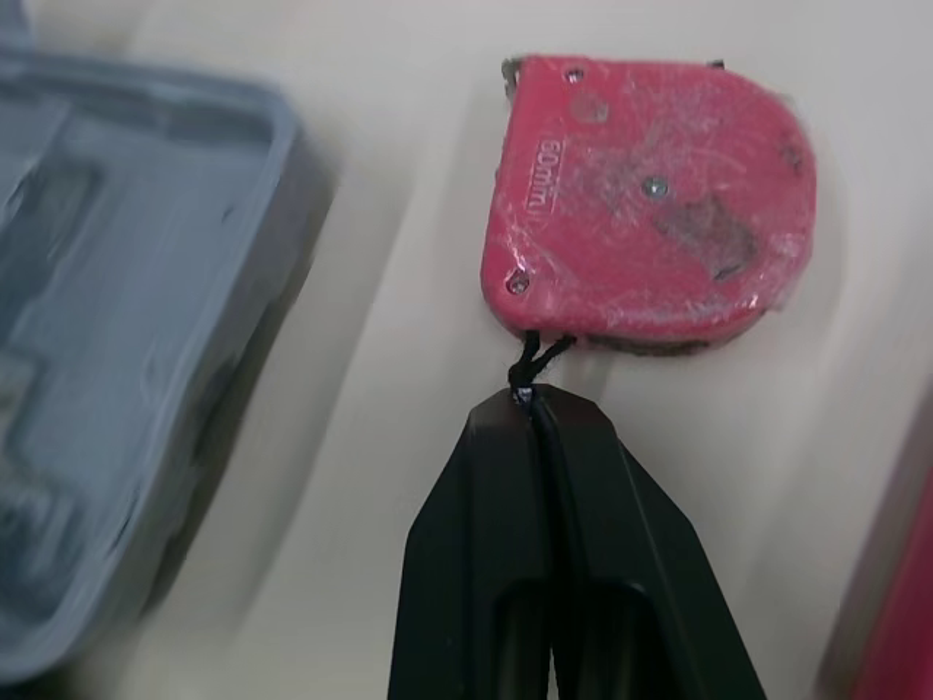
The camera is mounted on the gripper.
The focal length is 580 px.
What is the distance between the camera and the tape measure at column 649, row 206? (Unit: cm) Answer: 9.9 cm.
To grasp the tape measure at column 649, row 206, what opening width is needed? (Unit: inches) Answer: 2.2 in.
